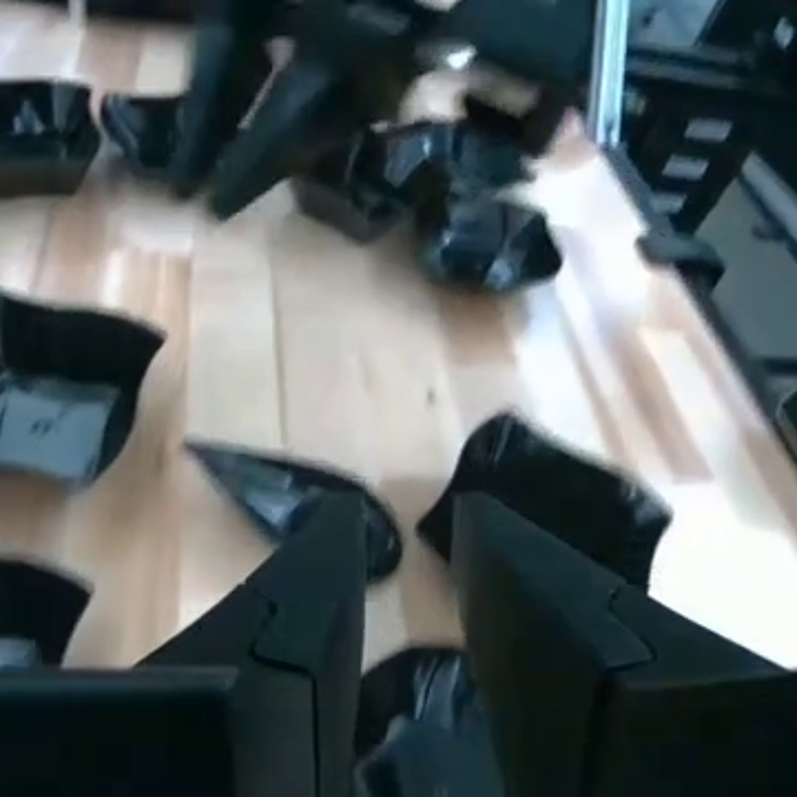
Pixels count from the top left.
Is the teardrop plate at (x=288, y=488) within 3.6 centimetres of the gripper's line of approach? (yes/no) no
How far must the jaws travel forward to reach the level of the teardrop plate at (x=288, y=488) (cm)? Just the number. 17.0
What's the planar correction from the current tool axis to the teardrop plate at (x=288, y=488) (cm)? 3.5 to the left, 7.7 down
